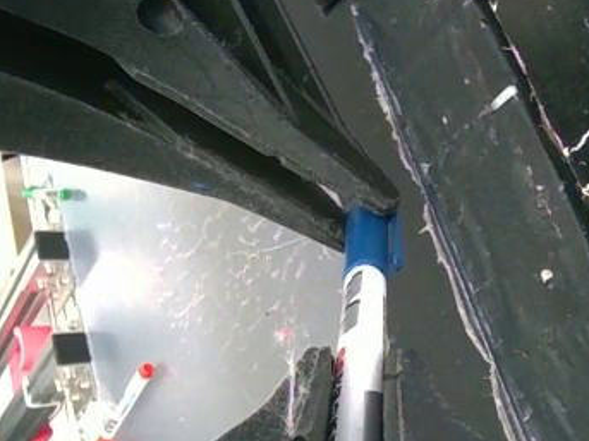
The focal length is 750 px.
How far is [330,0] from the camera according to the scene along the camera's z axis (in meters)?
0.40

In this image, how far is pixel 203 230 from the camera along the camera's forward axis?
0.52 metres

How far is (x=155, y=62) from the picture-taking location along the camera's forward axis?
0.550 feet

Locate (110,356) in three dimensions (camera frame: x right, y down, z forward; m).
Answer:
(-0.153, 0.116, 0.651)

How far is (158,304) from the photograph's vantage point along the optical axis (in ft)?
1.89

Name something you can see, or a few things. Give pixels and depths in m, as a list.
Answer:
- blue cap [370,241]: 0.187 m

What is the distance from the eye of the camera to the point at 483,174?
0.31m

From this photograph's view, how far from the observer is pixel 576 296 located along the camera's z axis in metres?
0.27

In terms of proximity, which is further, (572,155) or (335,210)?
(572,155)

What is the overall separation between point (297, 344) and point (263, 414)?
32.0 centimetres

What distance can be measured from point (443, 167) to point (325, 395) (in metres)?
0.24

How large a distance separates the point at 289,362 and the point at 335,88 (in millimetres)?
156

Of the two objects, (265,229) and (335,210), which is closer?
(335,210)

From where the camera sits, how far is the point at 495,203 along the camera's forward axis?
308mm

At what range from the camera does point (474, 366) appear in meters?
0.31

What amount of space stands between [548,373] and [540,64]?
122mm

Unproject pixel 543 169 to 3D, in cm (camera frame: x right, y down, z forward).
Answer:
(9.9, -2.1, 28.8)

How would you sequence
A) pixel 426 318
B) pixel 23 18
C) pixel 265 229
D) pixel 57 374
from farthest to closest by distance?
pixel 57 374 → pixel 265 229 → pixel 426 318 → pixel 23 18
